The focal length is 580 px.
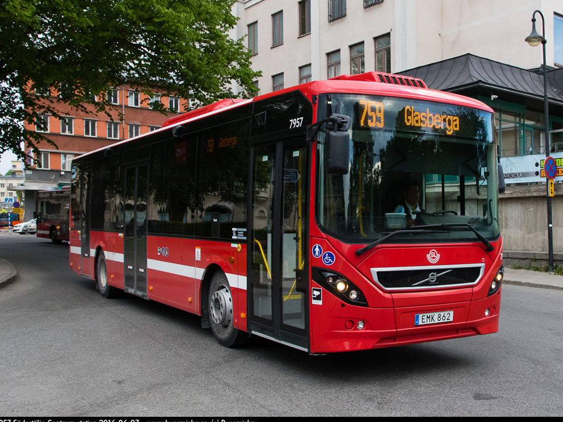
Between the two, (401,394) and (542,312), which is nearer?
(401,394)

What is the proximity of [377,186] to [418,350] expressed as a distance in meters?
2.55

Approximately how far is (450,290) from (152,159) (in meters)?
5.75

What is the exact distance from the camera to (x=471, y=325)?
6118 mm

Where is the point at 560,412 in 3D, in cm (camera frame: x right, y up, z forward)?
(227, -164, 473)

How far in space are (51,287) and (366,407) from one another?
440 inches

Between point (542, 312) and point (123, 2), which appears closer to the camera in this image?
point (542, 312)

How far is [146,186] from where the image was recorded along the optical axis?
32.9ft

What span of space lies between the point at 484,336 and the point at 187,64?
15.4m

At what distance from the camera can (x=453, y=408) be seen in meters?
4.85

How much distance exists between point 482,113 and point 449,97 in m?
0.49

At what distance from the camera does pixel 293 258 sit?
19.9ft

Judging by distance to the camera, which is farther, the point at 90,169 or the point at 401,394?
the point at 90,169

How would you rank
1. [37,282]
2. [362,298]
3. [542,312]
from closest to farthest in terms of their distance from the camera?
[362,298] < [542,312] < [37,282]

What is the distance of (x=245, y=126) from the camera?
23.8 ft

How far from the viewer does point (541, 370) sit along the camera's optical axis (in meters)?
6.13

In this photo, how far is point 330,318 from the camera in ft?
18.3

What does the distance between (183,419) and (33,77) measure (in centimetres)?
1682

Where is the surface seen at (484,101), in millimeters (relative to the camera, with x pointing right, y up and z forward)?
(7655, 4136, 21886)

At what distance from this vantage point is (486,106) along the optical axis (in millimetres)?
6854

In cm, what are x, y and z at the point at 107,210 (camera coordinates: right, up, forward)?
(-348, 2, 1176)

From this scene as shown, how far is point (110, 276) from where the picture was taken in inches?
462

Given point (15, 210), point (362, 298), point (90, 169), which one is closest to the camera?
point (362, 298)
